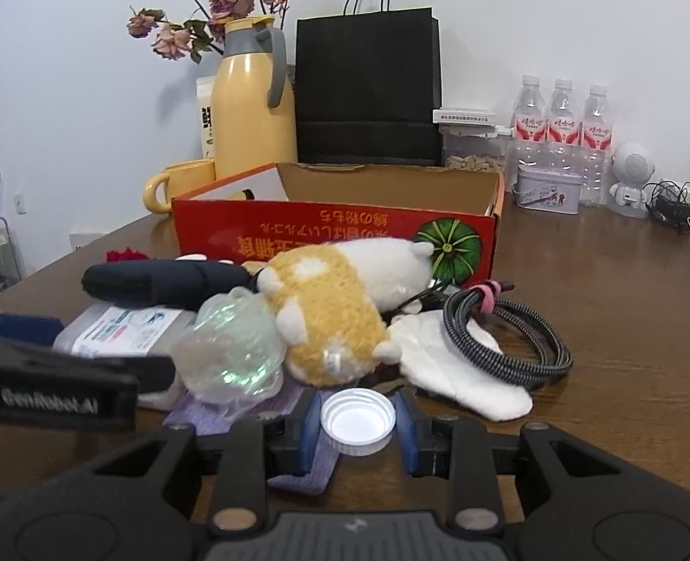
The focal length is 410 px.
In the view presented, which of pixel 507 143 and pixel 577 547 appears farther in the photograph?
pixel 507 143

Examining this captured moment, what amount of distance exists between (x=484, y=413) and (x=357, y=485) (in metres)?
0.078

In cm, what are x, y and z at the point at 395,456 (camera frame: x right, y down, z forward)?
(2.4, 8.4, 18.3)

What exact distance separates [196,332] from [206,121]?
61.1 centimetres

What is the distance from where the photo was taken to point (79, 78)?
0.964m

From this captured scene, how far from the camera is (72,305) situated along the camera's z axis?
351 millimetres

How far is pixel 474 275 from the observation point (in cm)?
32.3

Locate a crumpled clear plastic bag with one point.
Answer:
(235, 350)

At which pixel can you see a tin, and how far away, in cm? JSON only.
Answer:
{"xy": [544, 189], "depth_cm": 58.8}

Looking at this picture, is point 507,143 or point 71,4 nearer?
point 507,143

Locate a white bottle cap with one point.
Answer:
(357, 420)

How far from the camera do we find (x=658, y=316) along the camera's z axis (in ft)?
0.938

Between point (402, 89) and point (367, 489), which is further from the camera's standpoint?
point (402, 89)

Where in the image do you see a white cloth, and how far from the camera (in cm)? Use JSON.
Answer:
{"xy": [462, 372], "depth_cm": 21.6}

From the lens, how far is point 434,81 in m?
0.597

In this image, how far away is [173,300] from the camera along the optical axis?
0.250 m

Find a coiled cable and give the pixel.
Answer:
[506,338]

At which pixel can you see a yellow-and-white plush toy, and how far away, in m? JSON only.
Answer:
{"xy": [334, 310], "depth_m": 0.210}

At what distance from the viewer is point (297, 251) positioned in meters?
0.259

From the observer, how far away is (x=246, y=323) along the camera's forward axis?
0.661 ft

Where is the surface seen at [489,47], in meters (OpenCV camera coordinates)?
(0.262, -0.435, 0.641)

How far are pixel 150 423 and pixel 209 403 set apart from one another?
38 mm

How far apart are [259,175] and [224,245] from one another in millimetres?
190
